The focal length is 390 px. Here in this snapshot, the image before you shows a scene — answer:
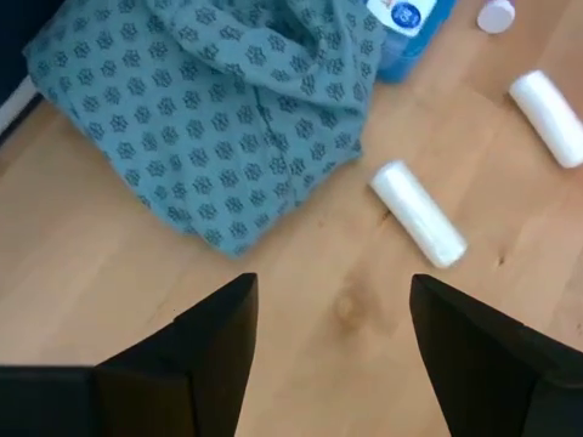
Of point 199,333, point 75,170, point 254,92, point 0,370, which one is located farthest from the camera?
point 75,170

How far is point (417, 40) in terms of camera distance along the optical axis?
280mm

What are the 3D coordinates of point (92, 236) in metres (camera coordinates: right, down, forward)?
(-0.132, 0.012, 0.261)

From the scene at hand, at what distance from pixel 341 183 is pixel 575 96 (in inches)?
9.18

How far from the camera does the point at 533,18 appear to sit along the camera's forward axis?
0.354 meters

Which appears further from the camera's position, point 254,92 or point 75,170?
point 75,170

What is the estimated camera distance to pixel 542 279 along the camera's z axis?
0.983 feet

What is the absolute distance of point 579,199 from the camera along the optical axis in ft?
1.050

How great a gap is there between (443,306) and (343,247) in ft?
0.647

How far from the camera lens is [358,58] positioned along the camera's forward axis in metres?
0.207

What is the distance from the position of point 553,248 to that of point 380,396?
181 mm

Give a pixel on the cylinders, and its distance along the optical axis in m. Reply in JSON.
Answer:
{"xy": [419, 215], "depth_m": 0.272}

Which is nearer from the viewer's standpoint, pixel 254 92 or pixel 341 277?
pixel 254 92

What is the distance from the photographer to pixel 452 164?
31.0cm

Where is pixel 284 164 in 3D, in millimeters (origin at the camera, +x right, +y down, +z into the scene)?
(-3, -28, 206)

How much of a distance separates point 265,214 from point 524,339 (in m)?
0.162

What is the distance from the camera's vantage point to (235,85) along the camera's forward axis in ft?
0.662

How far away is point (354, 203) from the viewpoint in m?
0.291
